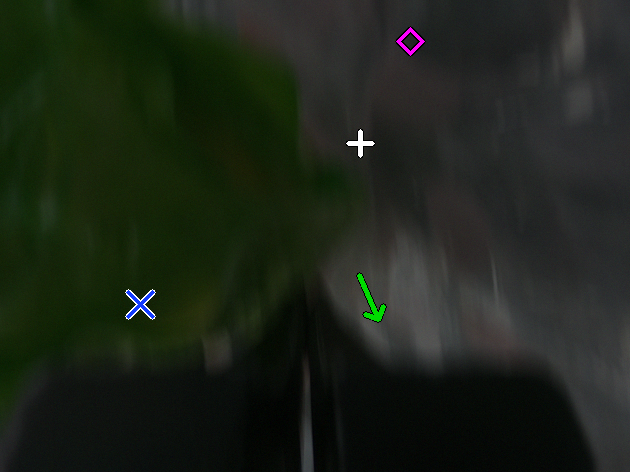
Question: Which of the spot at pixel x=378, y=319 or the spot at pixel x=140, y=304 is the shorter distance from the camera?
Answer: The spot at pixel x=140, y=304 is closer.

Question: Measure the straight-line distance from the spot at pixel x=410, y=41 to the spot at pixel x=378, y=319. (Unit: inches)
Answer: 5.5 inches or so.

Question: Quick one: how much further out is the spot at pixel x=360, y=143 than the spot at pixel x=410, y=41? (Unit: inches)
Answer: Around 1.5 inches, I think.

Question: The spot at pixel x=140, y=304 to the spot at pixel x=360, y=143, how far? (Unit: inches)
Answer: Roughly 3.9 inches in a straight line.

